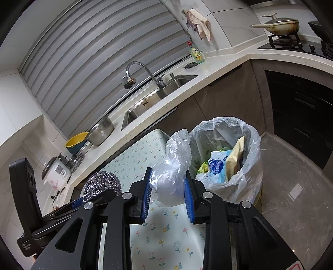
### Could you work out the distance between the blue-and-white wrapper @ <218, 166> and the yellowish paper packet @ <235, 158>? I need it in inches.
Estimated: 3.9 in.

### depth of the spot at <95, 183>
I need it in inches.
I'd say 6.9 in.

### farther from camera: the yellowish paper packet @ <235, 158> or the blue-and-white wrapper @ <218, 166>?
The blue-and-white wrapper is the more distant one.

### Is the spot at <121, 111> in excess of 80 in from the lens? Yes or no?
No

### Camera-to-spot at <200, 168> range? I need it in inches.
18.2 in or so.

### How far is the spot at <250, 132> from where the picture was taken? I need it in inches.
Somewhere near 11.5 in.

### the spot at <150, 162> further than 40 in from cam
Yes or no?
No

